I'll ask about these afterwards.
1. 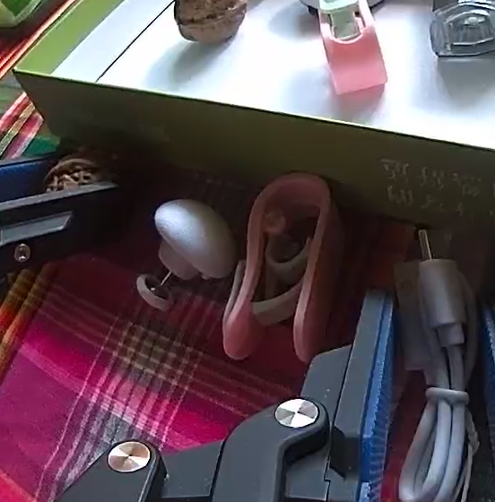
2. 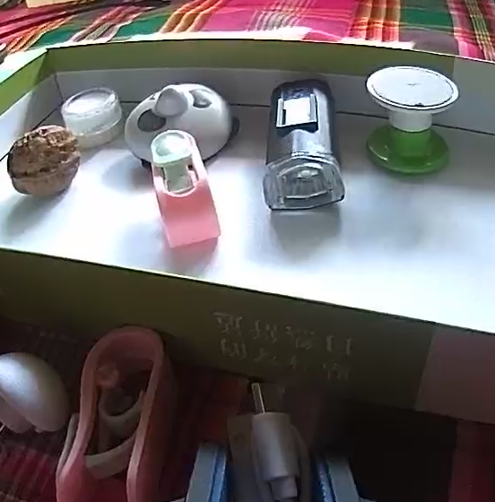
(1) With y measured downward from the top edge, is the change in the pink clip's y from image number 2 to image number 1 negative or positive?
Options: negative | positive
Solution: negative
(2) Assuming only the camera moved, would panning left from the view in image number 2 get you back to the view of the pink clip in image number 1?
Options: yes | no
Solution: yes
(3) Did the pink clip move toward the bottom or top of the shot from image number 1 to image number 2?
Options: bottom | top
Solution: bottom
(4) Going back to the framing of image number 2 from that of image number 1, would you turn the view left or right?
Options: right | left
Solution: right
